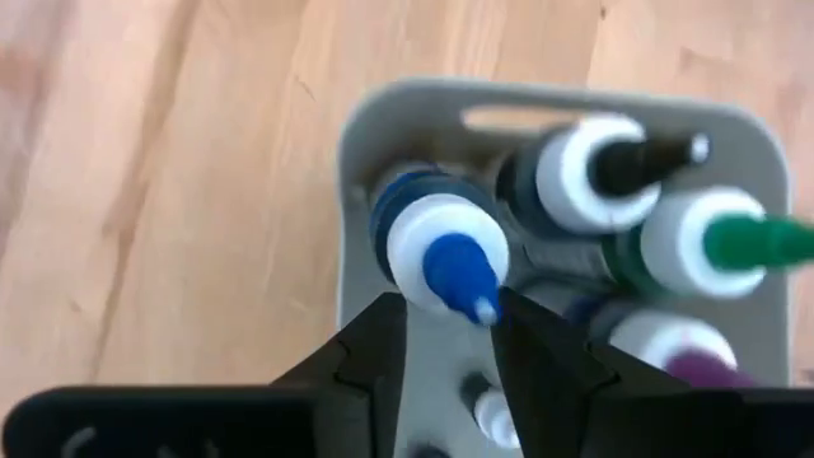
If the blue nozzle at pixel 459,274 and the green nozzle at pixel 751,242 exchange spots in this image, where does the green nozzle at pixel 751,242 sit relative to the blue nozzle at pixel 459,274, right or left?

left

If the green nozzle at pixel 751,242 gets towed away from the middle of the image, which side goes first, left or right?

right

